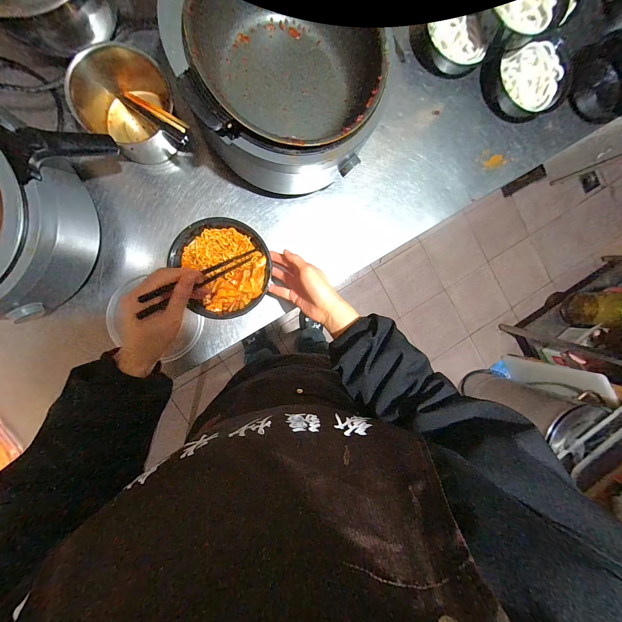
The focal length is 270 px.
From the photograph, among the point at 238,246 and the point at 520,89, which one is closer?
the point at 238,246

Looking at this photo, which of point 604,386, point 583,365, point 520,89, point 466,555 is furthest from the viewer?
point 583,365

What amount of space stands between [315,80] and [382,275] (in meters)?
1.141

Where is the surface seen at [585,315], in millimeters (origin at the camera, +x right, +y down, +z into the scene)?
(1584, 25, 1549)

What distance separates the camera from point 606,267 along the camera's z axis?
188.6 cm

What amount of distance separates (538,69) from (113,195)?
3.049 ft

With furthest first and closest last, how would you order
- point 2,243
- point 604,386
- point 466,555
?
point 604,386 > point 2,243 > point 466,555

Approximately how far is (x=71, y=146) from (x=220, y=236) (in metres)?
0.221

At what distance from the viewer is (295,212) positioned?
1.876 feet

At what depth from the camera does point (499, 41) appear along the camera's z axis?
1.794 feet

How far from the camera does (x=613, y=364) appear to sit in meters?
1.255

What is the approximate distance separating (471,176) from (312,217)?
37.9 cm

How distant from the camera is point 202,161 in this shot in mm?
535

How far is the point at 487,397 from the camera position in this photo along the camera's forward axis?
4.809 ft

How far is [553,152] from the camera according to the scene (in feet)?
2.093

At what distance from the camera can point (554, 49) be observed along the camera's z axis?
57.9cm

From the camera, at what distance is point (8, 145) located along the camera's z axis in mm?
339

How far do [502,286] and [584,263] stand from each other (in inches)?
28.50

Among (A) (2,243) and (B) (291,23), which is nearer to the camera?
(A) (2,243)

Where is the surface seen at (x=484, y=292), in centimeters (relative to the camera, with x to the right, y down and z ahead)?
(108.2, -11.7, 167.7)

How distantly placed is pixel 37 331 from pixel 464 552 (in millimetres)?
716

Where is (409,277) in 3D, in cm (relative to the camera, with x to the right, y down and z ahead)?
(57.0, -19.7, 156.0)

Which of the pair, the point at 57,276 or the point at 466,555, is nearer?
the point at 466,555
